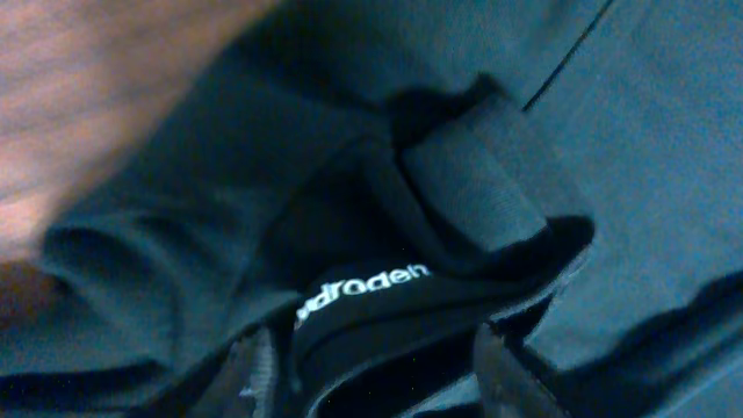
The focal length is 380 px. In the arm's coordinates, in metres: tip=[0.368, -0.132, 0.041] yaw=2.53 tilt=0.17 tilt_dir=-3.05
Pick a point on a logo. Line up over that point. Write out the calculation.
Logo: at (352, 288)
Spot straight below the gripper: (370, 342)
Error right in the image ≈ -0.003 m
Error up in the image ≈ 0.006 m
Image right, in the arm's axes = (cos(yaw), sin(yaw)) = (cos(2.53), sin(2.53)) = (-0.819, 0.574)
Image up, in the arm's axes = (-sin(yaw), cos(yaw)) = (-0.574, -0.819)
Move = error right * image right + error up * image up = -0.003 * (-0.819, 0.574) + 0.006 * (-0.574, -0.819) = (-0.001, -0.007) m
Target = tip + move = (0.368, -0.132) + (-0.001, -0.007) = (0.367, -0.139) m
Length of the move = sqrt((-0.001)^2 + (-0.007)^2) = 0.007 m
Lined up to begin with (within 0.02 m)? 0.007 < 0.02, so yes
